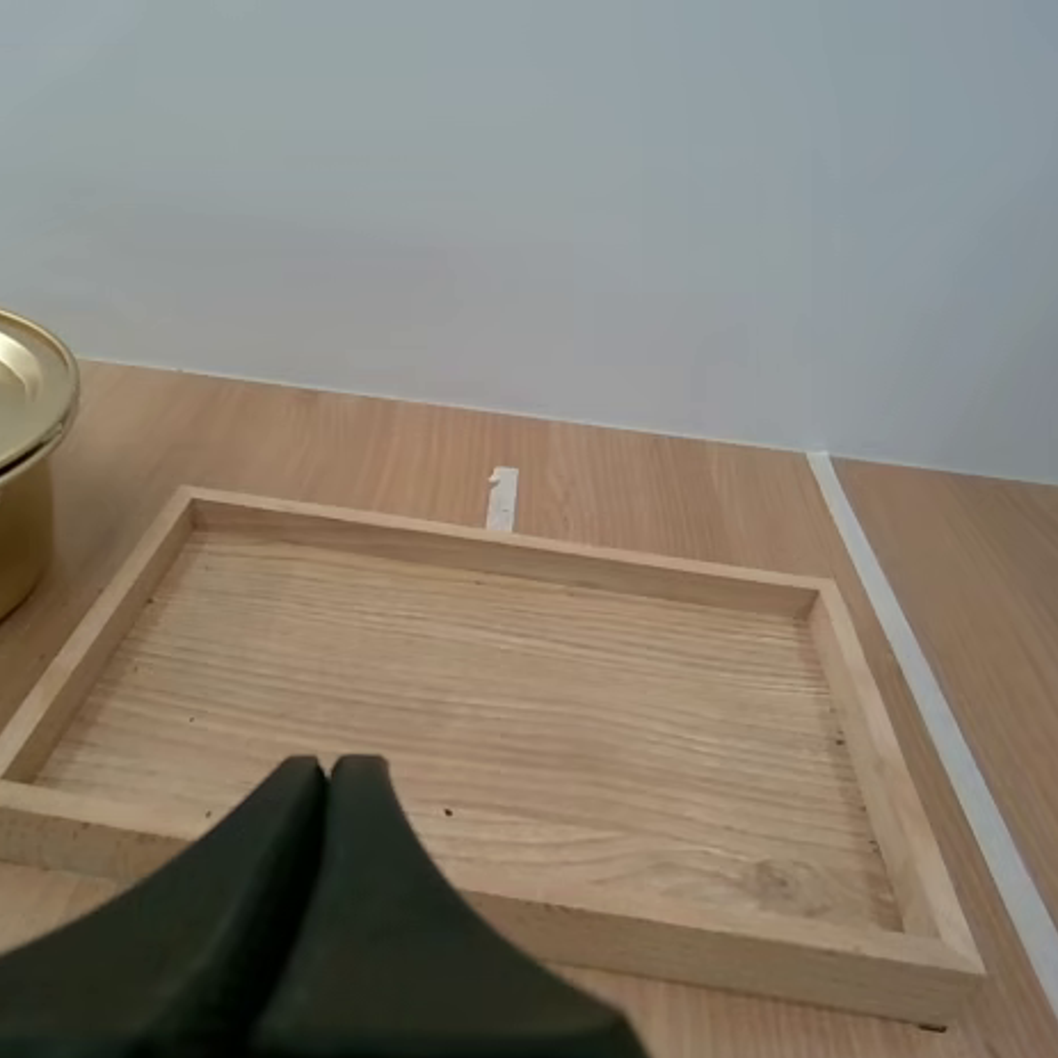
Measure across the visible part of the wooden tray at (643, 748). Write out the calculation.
Physical span ~ 25.9 cm
Opposite edges: (53, 663), (921, 810)
Apparent span = sqrt((921 - 53)**2 + (810 - 663)**2) = 880 px
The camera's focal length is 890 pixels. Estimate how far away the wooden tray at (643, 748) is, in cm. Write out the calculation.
Depth = focal length * physical span / apparent span = 890 * 25.9 / 880 = 26.2 cm
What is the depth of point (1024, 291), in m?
0.411
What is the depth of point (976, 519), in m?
0.429
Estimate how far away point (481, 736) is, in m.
0.281
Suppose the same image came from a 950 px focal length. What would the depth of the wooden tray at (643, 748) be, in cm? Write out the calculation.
Depth = focal length * physical span / apparent span = 950 * 25.9 / 880 = 28.0 cm
